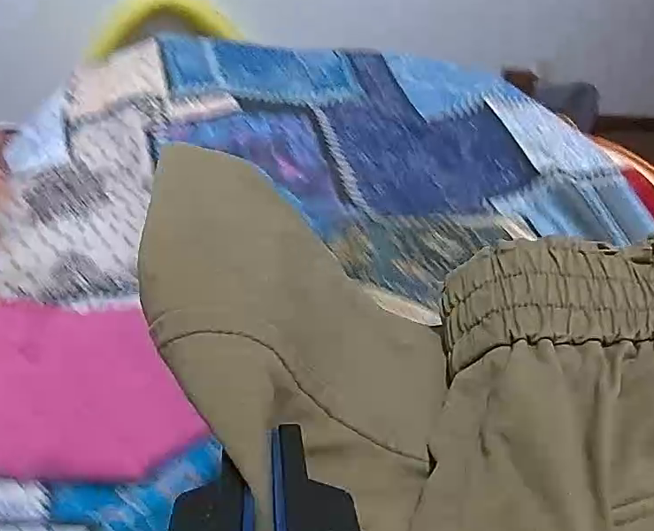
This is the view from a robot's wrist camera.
pixel (438,436) distance from viewpoint:
0.17 m
pixel (93,276)–pixel (438,436) distance:
0.40 m
pixel (539,484) depth estimate:
0.16 m
more distant: pixel (577,210) or pixel (219,246):
Pixel (577,210)
pixel (93,276) z distance from camera:
0.48 m
pixel (510,362) observed depth:
0.19 m
pixel (422,206) camera range:
0.57 m
